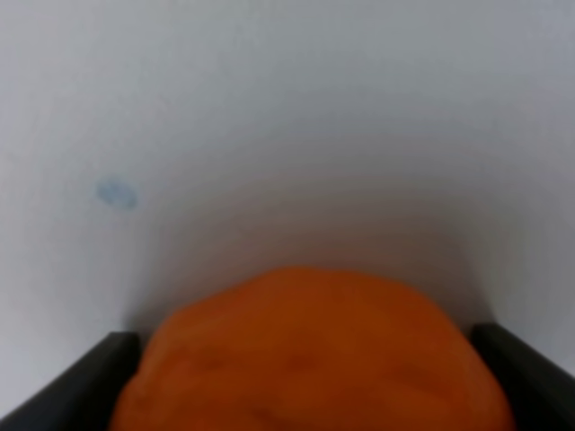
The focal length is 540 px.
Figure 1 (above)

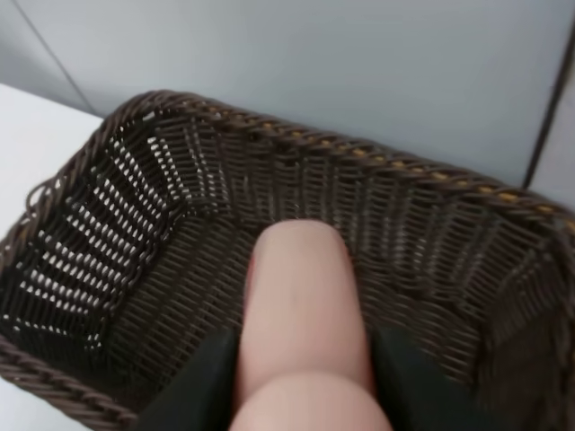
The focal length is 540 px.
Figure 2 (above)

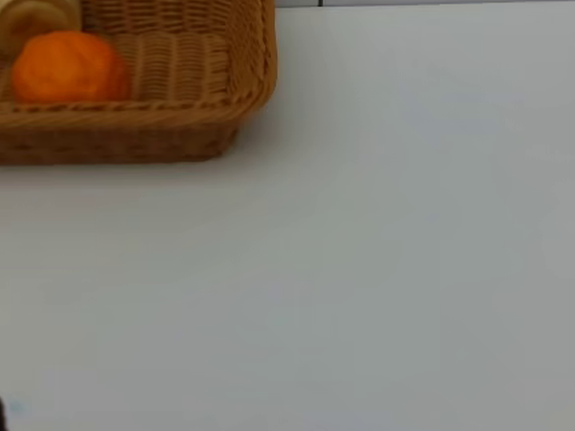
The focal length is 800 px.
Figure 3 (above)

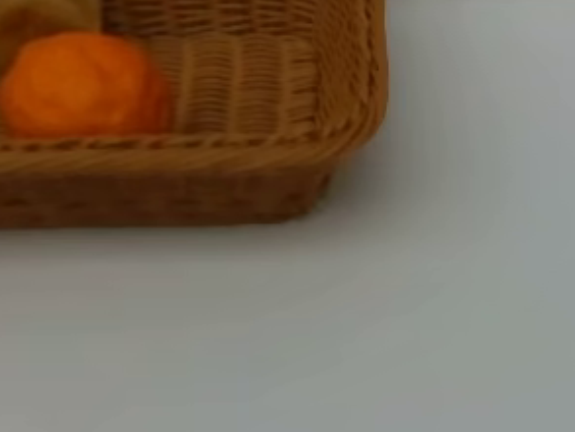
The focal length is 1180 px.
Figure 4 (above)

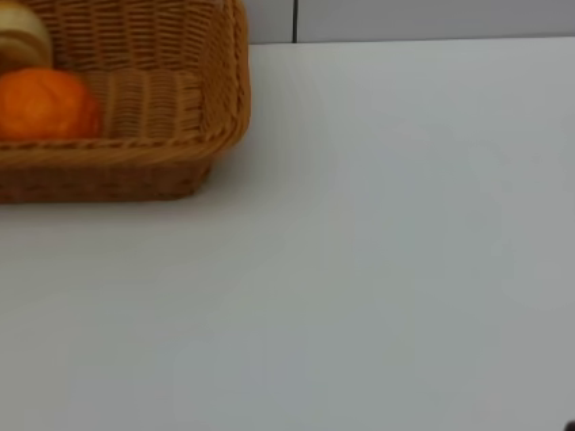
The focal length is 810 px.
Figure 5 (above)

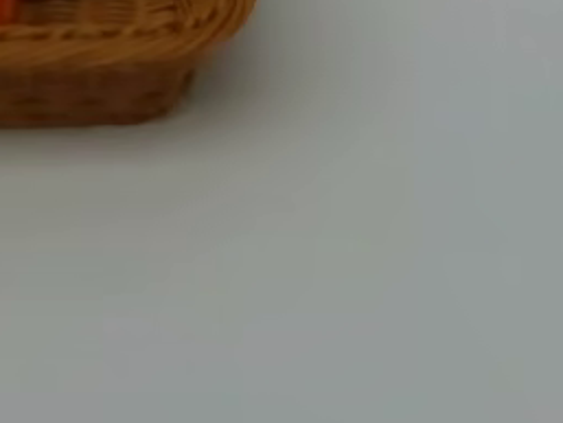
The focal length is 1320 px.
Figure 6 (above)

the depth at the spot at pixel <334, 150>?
~21.1in

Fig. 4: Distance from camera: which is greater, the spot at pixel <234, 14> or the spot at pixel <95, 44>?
The spot at pixel <234, 14>

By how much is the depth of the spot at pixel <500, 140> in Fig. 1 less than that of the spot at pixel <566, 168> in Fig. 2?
7.2in

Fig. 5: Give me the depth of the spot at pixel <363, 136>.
~23.6in

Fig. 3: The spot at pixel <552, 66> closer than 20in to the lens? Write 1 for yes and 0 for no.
0

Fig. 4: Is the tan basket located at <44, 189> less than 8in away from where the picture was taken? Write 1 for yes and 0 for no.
0

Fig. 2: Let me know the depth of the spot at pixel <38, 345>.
~11.9in

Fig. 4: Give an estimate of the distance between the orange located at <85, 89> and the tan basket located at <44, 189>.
~1.9in

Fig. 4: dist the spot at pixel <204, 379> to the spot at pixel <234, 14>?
~9.4in

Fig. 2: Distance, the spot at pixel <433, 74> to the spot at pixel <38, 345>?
~10.3in

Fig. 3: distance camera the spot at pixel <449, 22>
~25.8in

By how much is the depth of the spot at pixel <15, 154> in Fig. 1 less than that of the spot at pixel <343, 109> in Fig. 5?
20.0in

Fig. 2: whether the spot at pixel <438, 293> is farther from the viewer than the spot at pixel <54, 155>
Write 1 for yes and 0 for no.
0

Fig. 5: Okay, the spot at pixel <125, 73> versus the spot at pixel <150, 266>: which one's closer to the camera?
The spot at pixel <150, 266>

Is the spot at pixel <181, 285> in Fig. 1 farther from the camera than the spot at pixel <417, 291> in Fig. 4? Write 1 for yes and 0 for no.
0

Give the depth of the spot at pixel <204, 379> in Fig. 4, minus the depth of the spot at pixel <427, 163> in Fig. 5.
-3.7in

